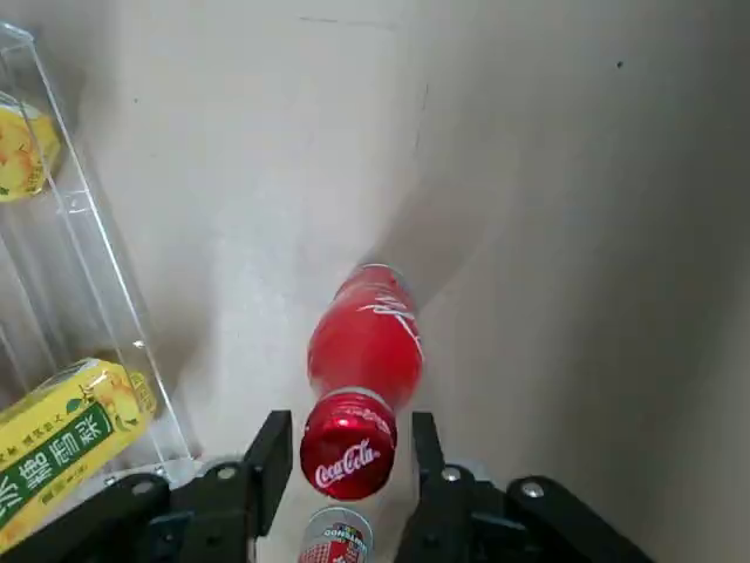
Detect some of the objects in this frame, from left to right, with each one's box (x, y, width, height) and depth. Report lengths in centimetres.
- yellow snack package: [0, 359, 157, 193]; 24.5 cm
- yellow snack package: [0, 91, 61, 111]; 27.1 cm
- clear plastic tray: [0, 22, 195, 479]; 32.1 cm
- silver red can: [298, 507, 75, 56]; 32.2 cm
- red Coca-Cola bottle: [300, 264, 123, 237]; 17.1 cm

